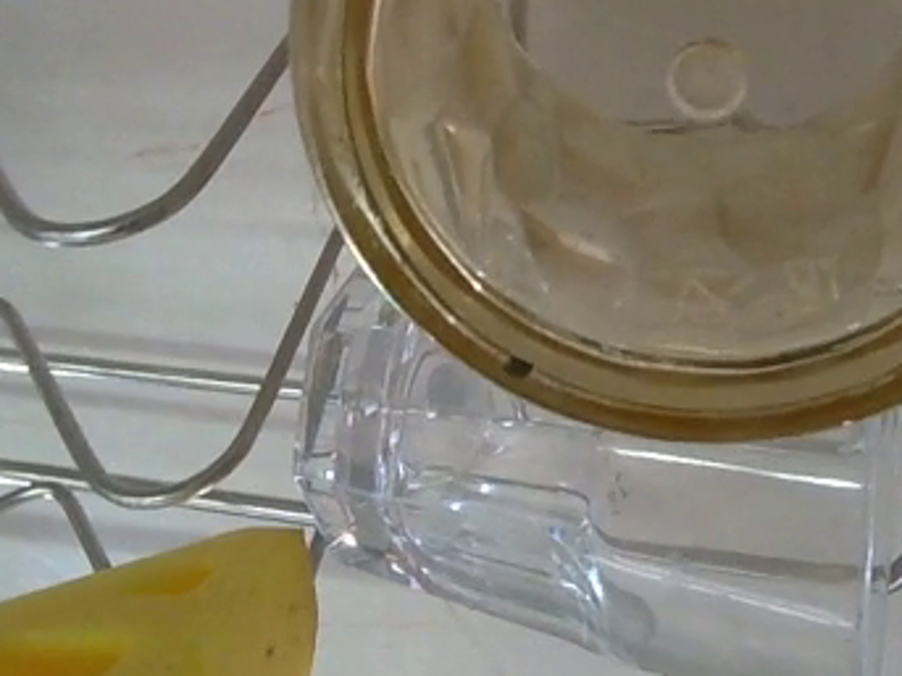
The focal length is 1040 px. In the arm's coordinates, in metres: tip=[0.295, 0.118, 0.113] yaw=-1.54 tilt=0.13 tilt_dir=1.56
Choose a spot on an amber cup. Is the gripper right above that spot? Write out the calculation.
Amber cup: pixel (729, 14)
Spot straight below the gripper: (648, 416)
Gap right in the picture ≈ 0.005 m
Gap up in the picture ≈ 0.025 m
Picture right, in the arm's axes = (cos(yaw), sin(yaw)) = (cos(-1.54), sin(-1.54)) = (0.031, -1.000)
Picture up, in the arm's axes = (-sin(yaw), cos(yaw)) = (1.000, 0.031)
Move = gap right × picture right + gap up × picture up = 0.005 × (0.031, -1.000) + 0.025 × (1.000, 0.031) = (0.025, -0.004) m
Goal = tip + move = (0.295, 0.118) + (0.025, -0.004) = (0.320, 0.114) m
Length of the move = √(0.025² + (-0.004)²) = 0.025 m
Lined up (within 0.02 m)? 0.025 ≥ 0.02, so no
